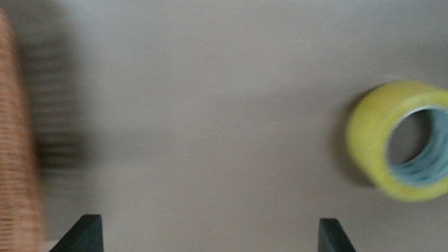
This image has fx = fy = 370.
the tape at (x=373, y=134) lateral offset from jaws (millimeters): right: 135
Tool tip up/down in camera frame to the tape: up
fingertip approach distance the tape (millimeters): 166
